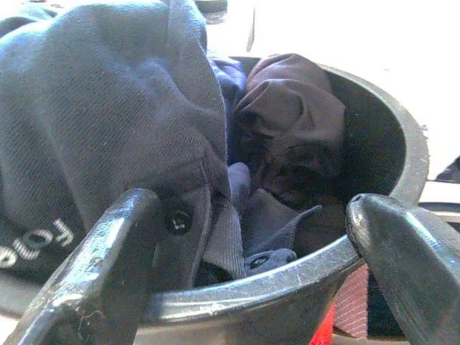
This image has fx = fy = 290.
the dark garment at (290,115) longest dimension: 0.120 meters.
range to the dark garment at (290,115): 0.207 meters.
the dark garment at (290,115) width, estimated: 0.079 meters.
